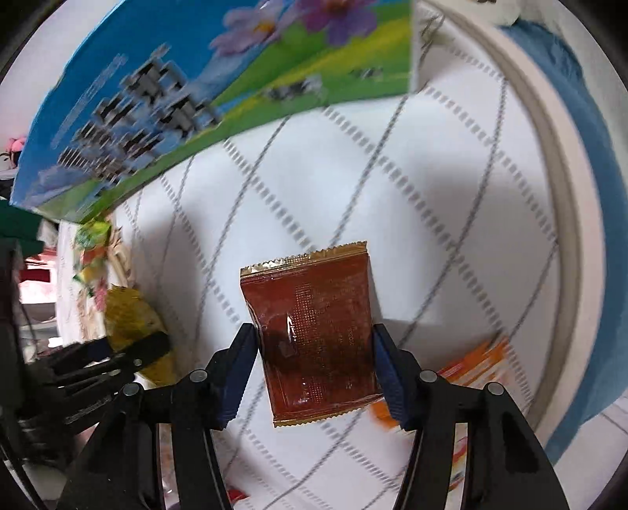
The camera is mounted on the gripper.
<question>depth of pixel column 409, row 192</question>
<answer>9.4 centimeters</answer>
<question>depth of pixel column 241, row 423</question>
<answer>12.0 centimeters</answer>
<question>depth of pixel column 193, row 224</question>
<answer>12.5 centimeters</answer>
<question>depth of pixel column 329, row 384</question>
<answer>9.7 centimeters</answer>
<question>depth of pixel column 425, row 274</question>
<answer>9.1 centimeters</answer>
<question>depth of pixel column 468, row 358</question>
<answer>8.5 centimeters</answer>
